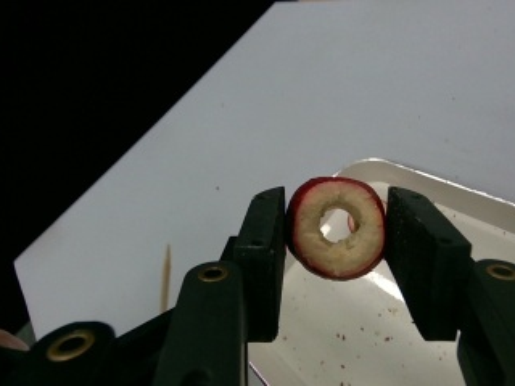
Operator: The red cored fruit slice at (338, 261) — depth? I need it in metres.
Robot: About 0.081 metres.
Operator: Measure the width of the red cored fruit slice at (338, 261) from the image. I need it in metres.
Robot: It's about 0.022 metres across.
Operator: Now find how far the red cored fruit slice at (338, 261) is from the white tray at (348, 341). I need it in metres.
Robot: 0.129 metres
